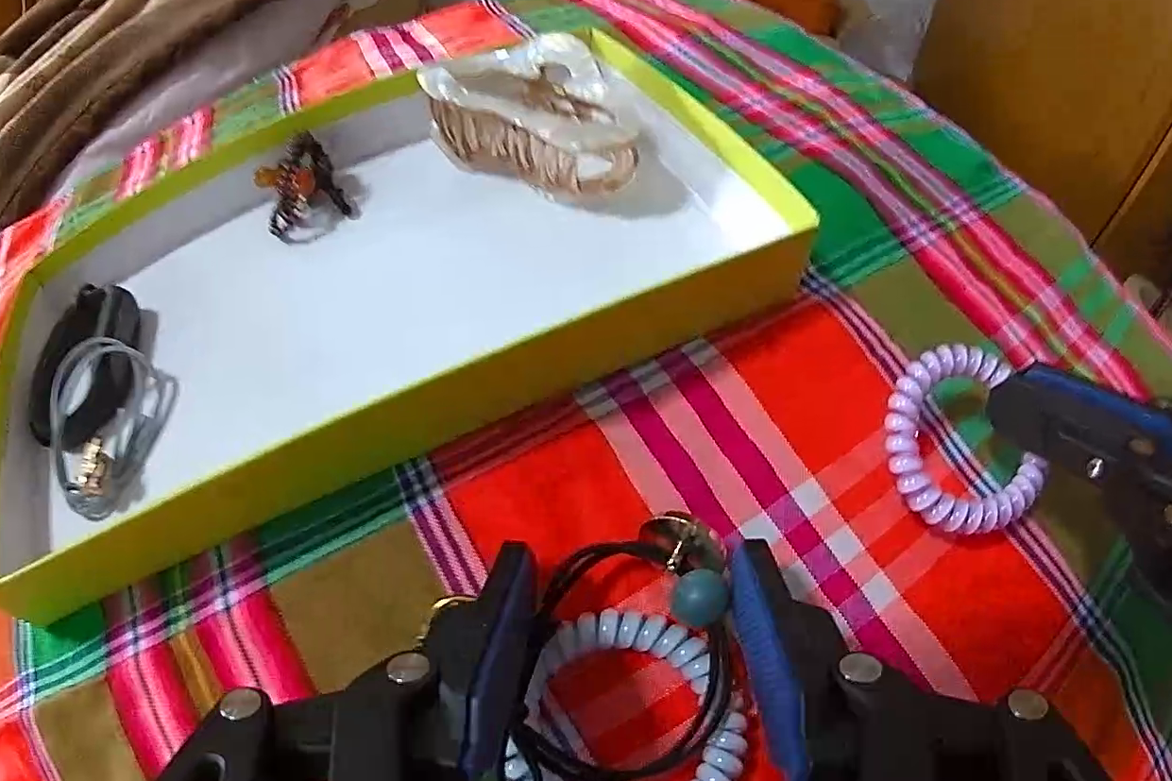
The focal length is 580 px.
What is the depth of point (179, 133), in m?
0.23
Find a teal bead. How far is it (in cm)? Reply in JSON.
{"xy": [699, 599], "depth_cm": 11.5}
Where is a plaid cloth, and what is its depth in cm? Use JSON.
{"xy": [752, 428], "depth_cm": 15.3}
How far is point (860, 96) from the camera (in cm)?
25.2
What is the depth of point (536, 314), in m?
0.17
